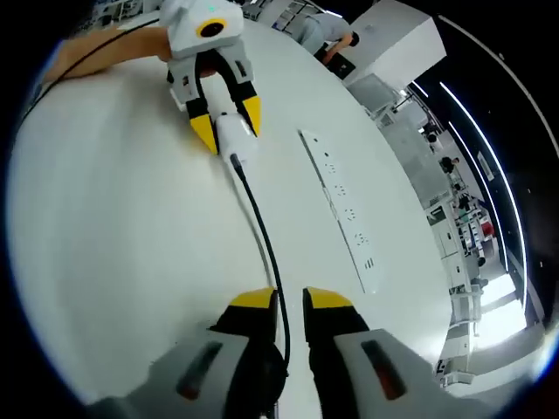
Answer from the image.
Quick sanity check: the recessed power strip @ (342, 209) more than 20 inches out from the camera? no
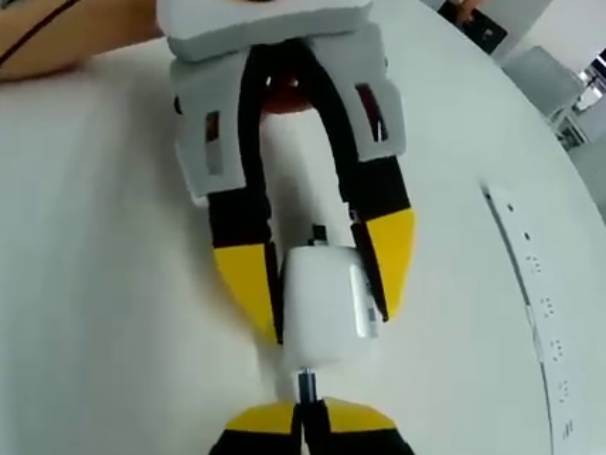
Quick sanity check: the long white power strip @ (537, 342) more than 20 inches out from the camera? no
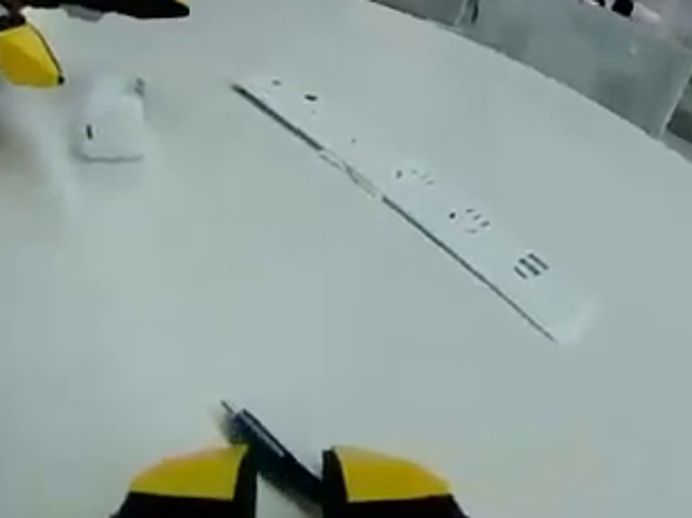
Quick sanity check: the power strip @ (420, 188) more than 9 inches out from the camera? yes
